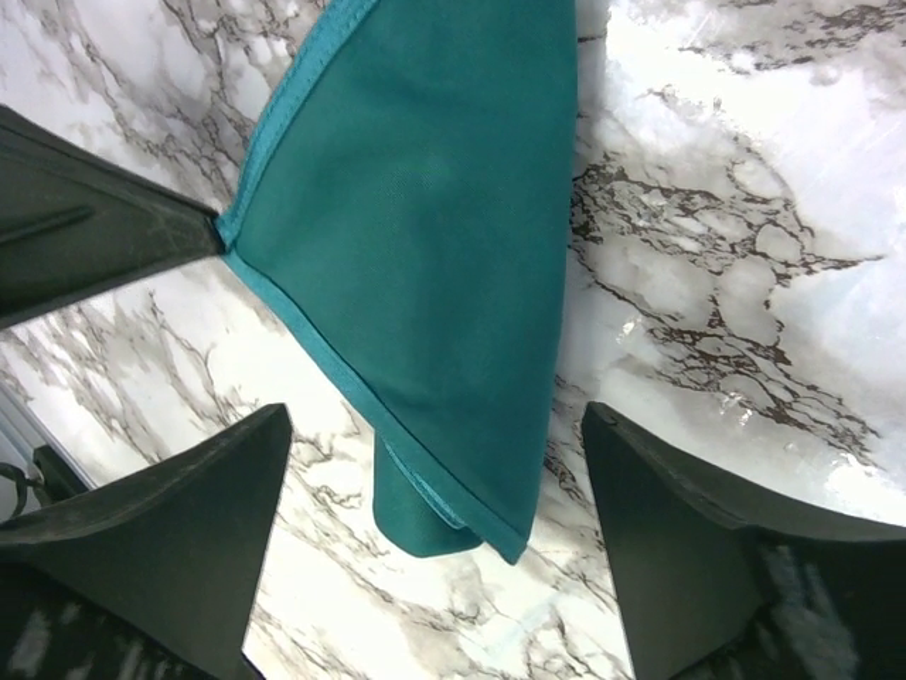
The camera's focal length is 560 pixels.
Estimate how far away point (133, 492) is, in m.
0.089
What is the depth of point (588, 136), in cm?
16.7
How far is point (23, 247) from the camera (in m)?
0.163
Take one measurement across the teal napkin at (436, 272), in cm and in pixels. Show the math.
Physical span ≈ 10.4 cm
Endpoints: (227, 257), (562, 282)
Apparent span = √((562 - 227)² + (282 - 257)²) = 336 px
